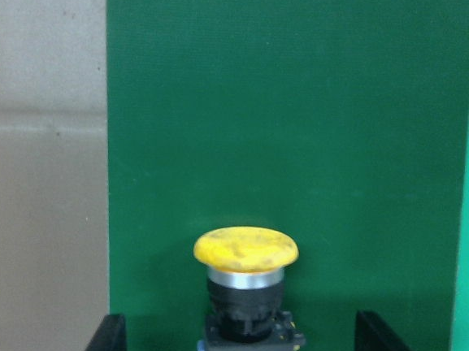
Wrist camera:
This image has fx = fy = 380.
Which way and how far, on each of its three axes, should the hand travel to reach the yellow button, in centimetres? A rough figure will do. 0 to the right, 4 up and 1 back
